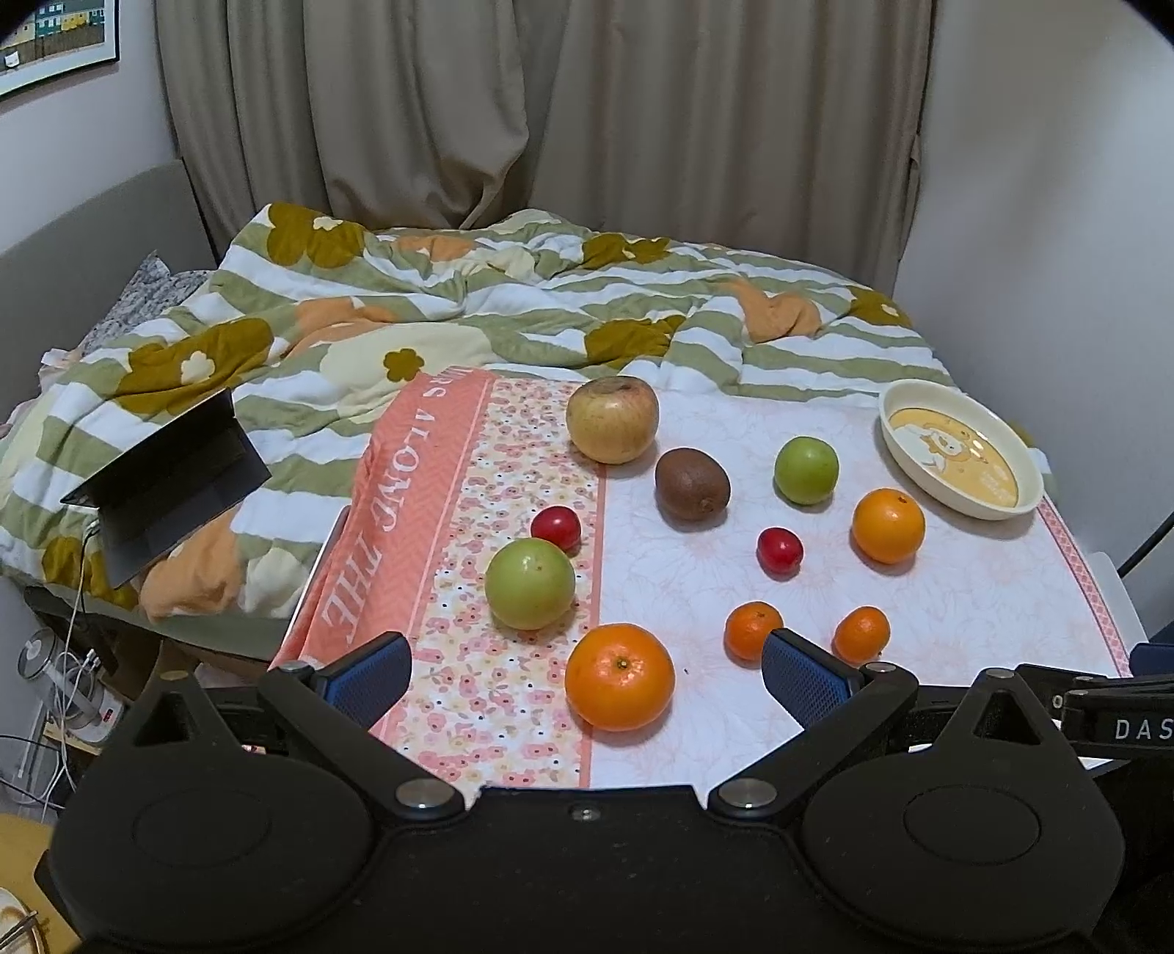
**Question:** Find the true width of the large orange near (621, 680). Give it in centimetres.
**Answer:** 5.7

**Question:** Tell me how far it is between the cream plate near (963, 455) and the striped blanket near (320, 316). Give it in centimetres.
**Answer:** 103.2

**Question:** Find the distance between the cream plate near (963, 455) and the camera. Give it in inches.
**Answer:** 18.6

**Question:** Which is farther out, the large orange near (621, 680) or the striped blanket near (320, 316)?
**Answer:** striped blanket

